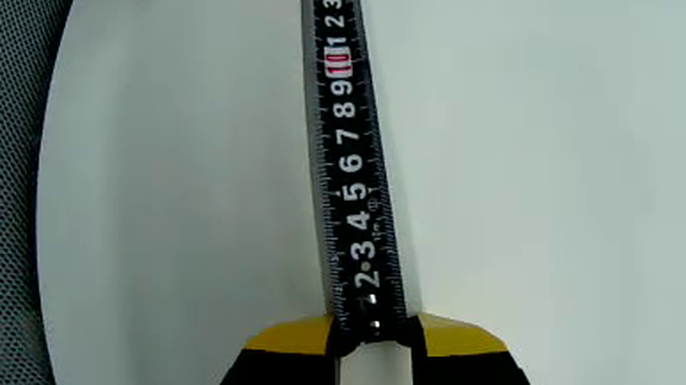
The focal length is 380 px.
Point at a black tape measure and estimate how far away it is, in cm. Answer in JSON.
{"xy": [348, 165], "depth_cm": 12.4}
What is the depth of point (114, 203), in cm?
14.1
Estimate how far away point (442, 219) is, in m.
0.135
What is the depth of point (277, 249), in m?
0.134
